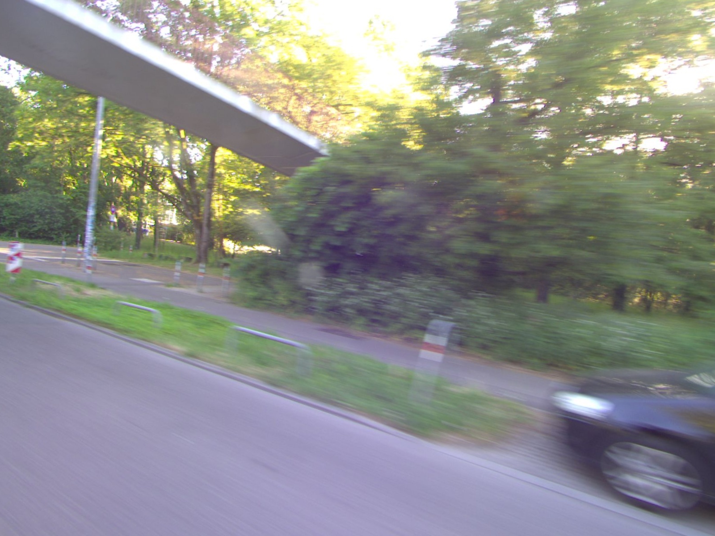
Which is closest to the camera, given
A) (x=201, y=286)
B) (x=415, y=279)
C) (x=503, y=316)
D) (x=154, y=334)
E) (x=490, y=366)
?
(x=154, y=334)

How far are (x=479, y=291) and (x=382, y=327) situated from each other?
255 centimetres

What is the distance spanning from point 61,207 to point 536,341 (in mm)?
38551

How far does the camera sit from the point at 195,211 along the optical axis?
86.2 feet

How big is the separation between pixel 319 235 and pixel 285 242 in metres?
2.53

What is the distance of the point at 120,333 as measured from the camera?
755 cm

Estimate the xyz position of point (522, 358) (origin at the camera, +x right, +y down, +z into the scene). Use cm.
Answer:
(322, 170, 854)

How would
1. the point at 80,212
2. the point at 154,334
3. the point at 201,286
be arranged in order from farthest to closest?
the point at 80,212
the point at 201,286
the point at 154,334

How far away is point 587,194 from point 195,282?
49.3 feet

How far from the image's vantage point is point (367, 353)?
7.31 metres

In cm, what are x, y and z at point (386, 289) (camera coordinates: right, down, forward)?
(67, 47, 991)

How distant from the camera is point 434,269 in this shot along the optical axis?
12.4 meters

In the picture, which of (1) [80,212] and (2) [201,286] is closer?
(2) [201,286]

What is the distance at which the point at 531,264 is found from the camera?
933 cm

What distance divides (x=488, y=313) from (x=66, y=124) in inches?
862

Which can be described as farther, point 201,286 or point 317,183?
point 201,286

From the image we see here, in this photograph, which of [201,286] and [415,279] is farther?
[201,286]

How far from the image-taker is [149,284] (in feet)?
51.2

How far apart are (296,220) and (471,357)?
5.09 m

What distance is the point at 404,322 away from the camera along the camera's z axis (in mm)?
9801

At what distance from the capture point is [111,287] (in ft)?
44.5

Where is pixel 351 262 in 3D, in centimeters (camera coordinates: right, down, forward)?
(-13, -12, 1053)

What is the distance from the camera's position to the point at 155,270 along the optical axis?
857 inches
